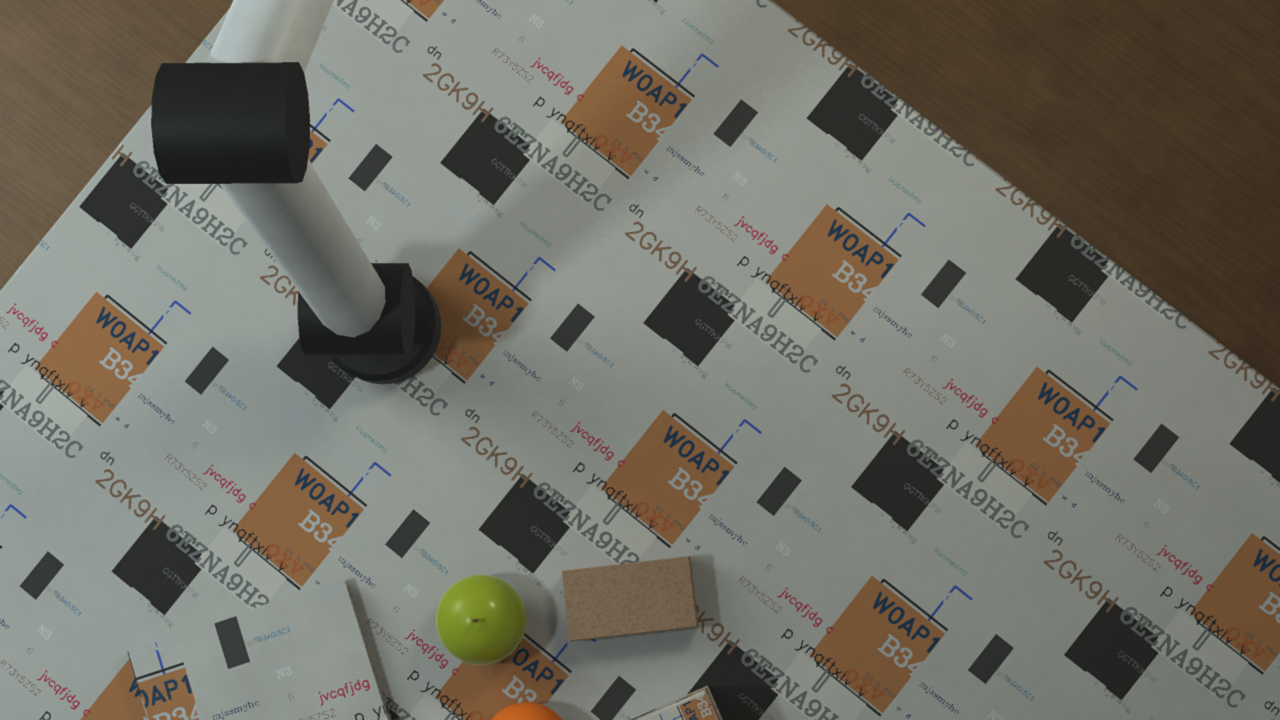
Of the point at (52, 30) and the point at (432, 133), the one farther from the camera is the point at (52, 30).
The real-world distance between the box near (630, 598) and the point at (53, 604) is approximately 40 cm.
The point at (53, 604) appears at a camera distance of 159 cm.
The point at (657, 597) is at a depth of 154 cm.
